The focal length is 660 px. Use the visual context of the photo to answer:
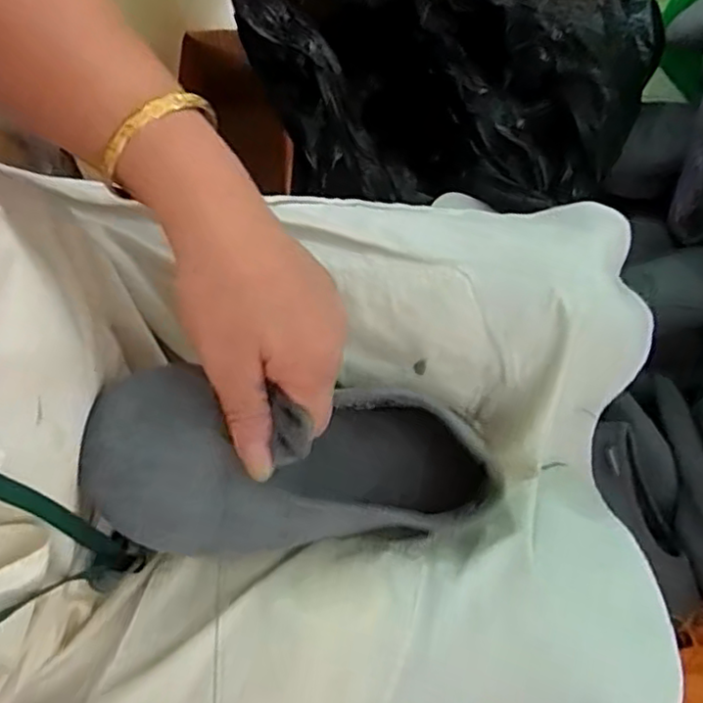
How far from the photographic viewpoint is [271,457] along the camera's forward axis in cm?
30.9

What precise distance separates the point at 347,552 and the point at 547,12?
0.560 metres

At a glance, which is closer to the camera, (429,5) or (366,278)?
(366,278)

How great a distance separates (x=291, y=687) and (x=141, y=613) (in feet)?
0.292

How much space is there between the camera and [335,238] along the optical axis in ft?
1.294

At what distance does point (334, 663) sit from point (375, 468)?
4.43 inches

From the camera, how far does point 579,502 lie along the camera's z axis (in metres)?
0.457

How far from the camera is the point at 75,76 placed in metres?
0.280

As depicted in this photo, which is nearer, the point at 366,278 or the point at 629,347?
the point at 366,278

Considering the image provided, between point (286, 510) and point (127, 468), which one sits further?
point (286, 510)

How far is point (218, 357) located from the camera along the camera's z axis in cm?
29.2

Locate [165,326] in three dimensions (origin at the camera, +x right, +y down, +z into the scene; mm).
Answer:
(-109, -15, 389)

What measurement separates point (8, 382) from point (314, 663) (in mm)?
207

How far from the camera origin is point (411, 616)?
1.142ft

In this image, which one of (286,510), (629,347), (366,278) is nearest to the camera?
(286,510)

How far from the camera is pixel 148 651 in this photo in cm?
34.8

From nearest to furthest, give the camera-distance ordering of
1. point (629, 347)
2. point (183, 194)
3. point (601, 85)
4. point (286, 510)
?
point (183, 194)
point (286, 510)
point (629, 347)
point (601, 85)

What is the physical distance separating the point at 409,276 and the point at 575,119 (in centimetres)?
37.4

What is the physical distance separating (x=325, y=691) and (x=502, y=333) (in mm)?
216

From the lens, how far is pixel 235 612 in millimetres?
349

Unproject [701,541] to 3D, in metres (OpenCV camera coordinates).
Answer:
(0.345, 0.187, 0.651)

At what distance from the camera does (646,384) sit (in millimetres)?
735

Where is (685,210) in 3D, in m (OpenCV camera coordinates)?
(0.385, -0.163, 0.760)
